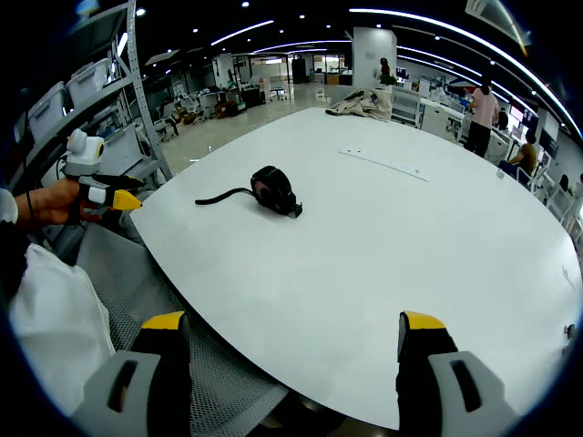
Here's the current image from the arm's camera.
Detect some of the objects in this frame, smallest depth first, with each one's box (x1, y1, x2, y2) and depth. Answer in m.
black tape measure: [195, 166, 302, 218]; 0.353 m
white ruler: [340, 147, 428, 182]; 0.491 m
gray mesh chair: [330, 85, 357, 107]; 1.104 m
gray mesh chair: [392, 86, 420, 128]; 2.164 m
green potted plant: [379, 75, 397, 86]; 2.444 m
gray mesh chair: [270, 76, 288, 100]; 4.680 m

